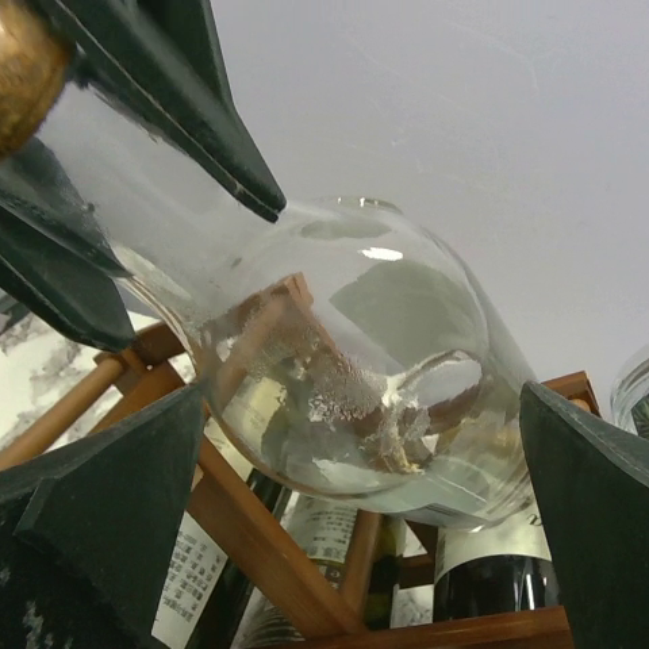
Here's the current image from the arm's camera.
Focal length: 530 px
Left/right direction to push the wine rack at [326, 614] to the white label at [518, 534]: right.
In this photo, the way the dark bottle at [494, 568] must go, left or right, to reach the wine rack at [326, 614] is left.
